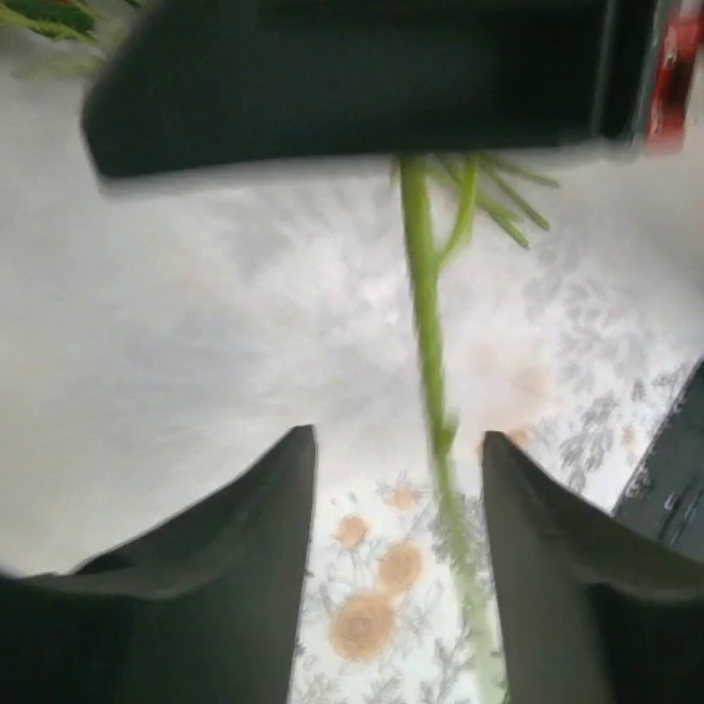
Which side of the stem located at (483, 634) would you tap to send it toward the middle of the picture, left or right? Right.
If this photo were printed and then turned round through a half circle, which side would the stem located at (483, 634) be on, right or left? Left.
